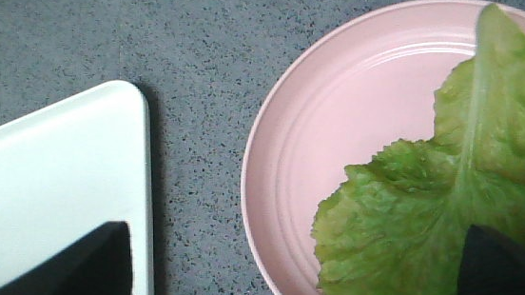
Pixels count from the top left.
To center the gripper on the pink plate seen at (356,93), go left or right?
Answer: right
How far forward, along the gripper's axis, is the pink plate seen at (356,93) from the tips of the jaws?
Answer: 18.3 cm
